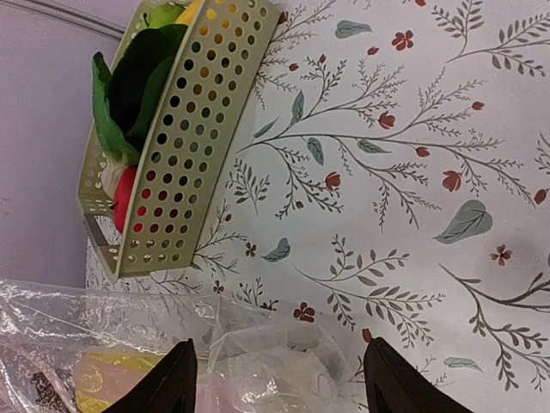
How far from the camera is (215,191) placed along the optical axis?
267 mm

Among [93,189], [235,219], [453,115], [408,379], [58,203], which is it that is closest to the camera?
[408,379]

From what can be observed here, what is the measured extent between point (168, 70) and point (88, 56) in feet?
1.89

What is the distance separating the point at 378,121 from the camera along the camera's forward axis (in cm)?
17.4

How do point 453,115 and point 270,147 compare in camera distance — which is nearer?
point 453,115

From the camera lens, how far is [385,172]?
0.17m

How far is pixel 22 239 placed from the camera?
18.59 inches

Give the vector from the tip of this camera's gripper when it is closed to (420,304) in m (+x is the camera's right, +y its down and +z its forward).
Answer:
(0.080, 0.004, 0.053)

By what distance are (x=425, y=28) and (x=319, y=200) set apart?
0.14 meters

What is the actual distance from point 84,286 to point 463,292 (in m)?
0.74

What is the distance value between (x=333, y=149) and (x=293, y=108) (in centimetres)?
5.1

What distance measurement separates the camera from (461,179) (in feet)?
0.46

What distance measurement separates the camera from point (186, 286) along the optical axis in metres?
0.29

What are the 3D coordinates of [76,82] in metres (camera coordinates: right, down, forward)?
(-0.463, -0.285, 0.531)

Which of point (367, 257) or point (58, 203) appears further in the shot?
point (58, 203)

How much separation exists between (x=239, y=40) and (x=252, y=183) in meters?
0.12

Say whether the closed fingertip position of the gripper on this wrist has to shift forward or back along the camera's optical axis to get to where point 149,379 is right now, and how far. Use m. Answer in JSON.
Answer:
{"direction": "back", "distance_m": 0.027}

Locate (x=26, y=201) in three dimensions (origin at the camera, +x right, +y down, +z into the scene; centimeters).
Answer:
(-54.3, -0.7, 47.5)

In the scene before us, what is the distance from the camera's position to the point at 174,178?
0.23 metres

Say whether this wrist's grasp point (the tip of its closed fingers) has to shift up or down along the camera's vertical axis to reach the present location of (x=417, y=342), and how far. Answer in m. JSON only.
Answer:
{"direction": "down", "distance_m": 0.027}

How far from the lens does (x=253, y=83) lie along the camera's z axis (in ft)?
0.82

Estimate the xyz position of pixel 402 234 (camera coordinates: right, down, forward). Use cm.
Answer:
(7.3, 1.7, 15.8)

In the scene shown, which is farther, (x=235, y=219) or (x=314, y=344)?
(x=235, y=219)

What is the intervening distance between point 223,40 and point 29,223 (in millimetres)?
596

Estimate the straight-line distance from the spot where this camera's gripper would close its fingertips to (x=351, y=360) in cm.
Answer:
10.0

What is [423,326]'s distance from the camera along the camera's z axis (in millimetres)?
143

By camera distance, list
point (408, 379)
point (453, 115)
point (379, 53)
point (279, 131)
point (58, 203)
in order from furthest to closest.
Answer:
1. point (58, 203)
2. point (279, 131)
3. point (379, 53)
4. point (453, 115)
5. point (408, 379)
